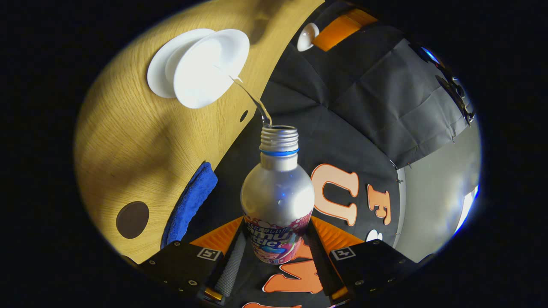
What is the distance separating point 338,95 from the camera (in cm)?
59.0

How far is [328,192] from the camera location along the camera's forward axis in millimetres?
499

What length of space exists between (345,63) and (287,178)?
2.203ft

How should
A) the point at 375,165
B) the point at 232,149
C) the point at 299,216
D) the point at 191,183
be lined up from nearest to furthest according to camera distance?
the point at 299,216 → the point at 191,183 → the point at 232,149 → the point at 375,165

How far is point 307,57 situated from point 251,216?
71.1cm

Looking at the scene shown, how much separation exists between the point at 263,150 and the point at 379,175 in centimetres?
88.8

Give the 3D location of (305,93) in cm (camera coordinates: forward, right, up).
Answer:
(63.5, 15.7, 38.1)

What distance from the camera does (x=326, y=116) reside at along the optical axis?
0.628m

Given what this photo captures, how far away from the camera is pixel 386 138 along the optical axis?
0.662 m

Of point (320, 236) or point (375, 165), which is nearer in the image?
point (320, 236)

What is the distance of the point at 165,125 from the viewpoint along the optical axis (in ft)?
0.369

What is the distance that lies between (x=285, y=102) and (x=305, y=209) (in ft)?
2.050

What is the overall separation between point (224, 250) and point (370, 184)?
77.1 centimetres

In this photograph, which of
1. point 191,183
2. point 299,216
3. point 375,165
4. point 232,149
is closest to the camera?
point 299,216

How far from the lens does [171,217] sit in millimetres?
192

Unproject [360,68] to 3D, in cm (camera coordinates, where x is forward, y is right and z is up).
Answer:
(40.2, 39.0, 46.4)

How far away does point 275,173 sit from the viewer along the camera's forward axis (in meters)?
0.092

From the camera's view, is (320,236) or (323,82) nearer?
(320,236)

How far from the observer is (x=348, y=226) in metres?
0.459

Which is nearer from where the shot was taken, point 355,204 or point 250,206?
point 250,206

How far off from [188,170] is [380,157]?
989 mm

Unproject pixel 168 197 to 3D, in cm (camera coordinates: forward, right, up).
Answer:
(17.6, -18.6, -8.0)

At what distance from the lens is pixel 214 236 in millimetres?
89
